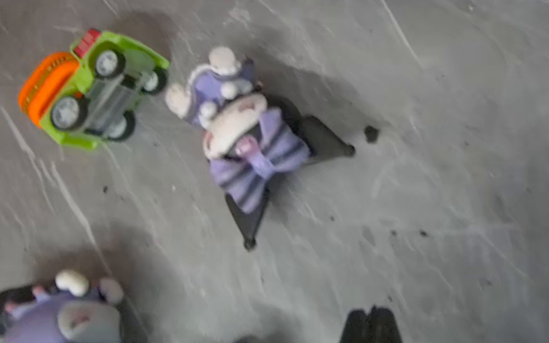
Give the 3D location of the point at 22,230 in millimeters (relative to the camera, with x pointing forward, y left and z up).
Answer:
(217, 103, -20)

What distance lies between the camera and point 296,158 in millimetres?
148

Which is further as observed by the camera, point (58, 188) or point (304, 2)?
point (58, 188)

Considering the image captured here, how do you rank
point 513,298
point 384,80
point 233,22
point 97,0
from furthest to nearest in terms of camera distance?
point 97,0 > point 233,22 > point 384,80 > point 513,298

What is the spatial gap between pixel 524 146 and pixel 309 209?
8.7cm

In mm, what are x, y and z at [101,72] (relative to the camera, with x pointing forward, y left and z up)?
(181, 65, 38)

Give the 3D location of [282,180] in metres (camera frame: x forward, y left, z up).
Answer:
(0.179, -0.005, -0.002)

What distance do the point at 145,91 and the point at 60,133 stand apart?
0.03 metres

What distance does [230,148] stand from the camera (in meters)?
0.15

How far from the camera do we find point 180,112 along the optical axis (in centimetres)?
16.4

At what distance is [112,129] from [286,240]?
8.7 cm

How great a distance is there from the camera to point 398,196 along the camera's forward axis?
162mm

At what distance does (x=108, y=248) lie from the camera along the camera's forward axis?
20.2 cm

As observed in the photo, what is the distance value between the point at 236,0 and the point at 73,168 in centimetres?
9.8

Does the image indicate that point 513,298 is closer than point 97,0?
Yes

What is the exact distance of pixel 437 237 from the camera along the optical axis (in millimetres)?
156

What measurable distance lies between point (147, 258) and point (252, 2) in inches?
4.33

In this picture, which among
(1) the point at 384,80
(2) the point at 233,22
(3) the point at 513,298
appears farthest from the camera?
(2) the point at 233,22

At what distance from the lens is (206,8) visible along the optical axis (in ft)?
0.65

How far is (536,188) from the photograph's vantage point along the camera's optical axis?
0.14 m

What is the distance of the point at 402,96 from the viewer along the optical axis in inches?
6.47

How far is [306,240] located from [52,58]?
0.406 feet
